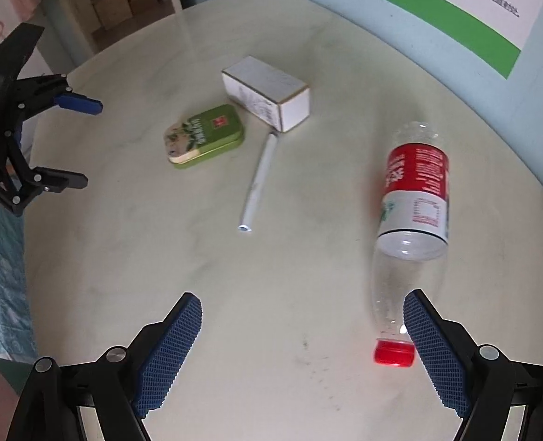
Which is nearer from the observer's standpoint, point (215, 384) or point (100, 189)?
point (215, 384)

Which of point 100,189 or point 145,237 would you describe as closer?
point 145,237

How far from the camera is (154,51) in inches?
18.88

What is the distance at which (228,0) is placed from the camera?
56.4 cm

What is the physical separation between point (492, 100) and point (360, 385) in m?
0.401

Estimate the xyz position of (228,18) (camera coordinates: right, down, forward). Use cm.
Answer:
(-10.7, -43.9, 50.2)

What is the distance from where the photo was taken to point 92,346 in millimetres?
240

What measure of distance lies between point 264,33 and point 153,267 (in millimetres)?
441

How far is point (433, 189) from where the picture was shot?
0.203m

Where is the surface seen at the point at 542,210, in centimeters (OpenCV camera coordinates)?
(33.2, -1.2, 23.1)

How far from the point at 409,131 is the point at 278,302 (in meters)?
0.200

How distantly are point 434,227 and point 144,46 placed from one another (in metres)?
0.652

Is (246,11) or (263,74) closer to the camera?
(263,74)

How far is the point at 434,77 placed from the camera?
0.363 meters

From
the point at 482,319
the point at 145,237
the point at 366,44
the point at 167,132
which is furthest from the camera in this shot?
the point at 366,44

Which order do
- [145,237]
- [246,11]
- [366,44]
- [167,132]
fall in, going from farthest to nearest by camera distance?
1. [246,11]
2. [366,44]
3. [167,132]
4. [145,237]

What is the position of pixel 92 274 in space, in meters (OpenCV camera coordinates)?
(-0.207, 0.062, 0.276)

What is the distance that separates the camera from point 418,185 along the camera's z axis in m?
0.206

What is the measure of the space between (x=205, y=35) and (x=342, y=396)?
617 mm

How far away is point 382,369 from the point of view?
0.201m

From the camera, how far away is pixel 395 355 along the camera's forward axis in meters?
0.180

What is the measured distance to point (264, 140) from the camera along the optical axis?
322 millimetres

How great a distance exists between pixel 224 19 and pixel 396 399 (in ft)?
2.301
